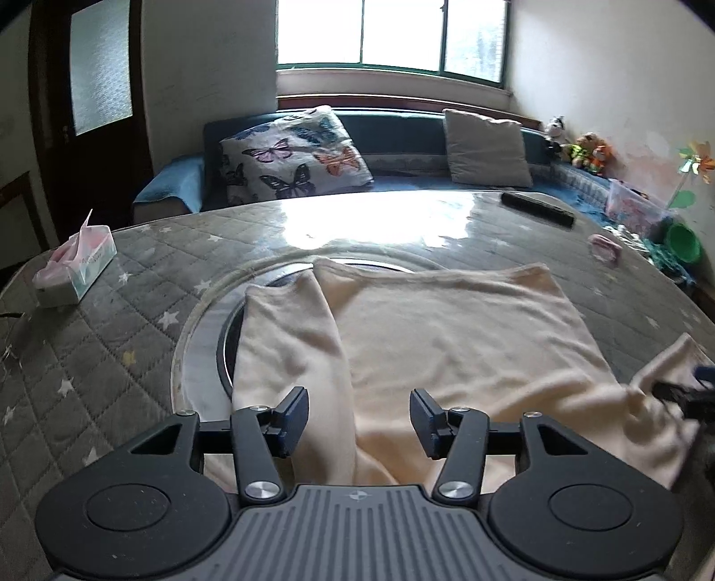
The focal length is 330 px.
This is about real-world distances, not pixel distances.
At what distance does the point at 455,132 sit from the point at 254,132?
44.81 inches

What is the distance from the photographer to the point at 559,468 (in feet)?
0.202

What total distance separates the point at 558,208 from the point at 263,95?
165.5 centimetres

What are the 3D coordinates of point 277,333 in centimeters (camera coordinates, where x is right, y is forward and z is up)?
(-7.0, 27.7, -1.5)

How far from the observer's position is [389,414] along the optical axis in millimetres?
223

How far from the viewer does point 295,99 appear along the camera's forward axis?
1743 mm

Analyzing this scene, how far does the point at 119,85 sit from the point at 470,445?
8.331 feet

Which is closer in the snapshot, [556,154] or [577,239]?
[577,239]

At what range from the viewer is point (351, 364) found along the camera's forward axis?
25.9 centimetres

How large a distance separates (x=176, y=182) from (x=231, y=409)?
1.203 meters

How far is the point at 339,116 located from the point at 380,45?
115.8cm

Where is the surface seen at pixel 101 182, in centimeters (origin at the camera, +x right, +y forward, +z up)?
(-168.1, 154.2, 86.3)

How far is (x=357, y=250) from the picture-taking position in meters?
0.405

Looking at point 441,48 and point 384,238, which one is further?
point 441,48

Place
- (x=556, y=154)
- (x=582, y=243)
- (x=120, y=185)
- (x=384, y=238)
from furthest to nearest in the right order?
(x=556, y=154) → (x=120, y=185) → (x=582, y=243) → (x=384, y=238)

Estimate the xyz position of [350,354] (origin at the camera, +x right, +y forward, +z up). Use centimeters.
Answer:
(-0.8, 26.7, -3.1)

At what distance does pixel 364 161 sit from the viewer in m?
1.712

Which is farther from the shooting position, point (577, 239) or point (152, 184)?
point (152, 184)

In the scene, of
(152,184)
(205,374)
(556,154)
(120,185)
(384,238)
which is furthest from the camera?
(556,154)

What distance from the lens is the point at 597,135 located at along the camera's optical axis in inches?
63.40

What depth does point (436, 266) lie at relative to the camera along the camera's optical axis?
0.382m

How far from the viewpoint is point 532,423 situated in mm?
86

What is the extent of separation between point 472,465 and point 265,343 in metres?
0.226
